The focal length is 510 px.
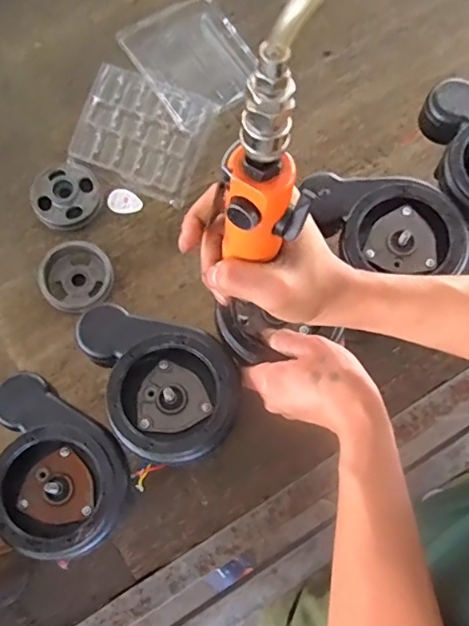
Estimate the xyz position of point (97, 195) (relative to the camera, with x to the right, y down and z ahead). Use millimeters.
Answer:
(-185, -152, 713)

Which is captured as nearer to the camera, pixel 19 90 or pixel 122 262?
pixel 122 262

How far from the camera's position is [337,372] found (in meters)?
0.40

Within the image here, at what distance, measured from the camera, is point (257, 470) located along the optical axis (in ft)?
1.95

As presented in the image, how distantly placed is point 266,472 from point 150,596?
19.5 centimetres

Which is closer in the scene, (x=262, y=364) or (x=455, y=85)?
(x=262, y=364)

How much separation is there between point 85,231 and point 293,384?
42.9cm

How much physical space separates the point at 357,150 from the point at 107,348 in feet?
1.59

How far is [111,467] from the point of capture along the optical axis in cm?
43.3

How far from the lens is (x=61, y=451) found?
0.45 metres

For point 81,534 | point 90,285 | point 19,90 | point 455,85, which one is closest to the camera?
point 81,534

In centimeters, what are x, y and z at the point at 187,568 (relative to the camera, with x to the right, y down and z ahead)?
(-5.4, 29.4, 54.7)

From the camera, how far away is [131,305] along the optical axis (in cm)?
67.3

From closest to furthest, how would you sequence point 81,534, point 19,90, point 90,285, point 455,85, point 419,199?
point 81,534 < point 419,199 < point 455,85 < point 90,285 < point 19,90

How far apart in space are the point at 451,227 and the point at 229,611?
1.506 feet

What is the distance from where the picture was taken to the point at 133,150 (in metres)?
0.71

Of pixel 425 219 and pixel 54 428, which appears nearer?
pixel 54 428

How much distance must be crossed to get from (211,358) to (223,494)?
22.0 cm

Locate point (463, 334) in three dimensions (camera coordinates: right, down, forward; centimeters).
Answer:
(16.0, 1.7, 35.9)

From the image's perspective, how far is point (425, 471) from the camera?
58.8 cm

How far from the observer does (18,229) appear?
2.341 ft

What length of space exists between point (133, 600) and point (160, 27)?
769 millimetres

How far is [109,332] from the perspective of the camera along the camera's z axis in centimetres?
46.8
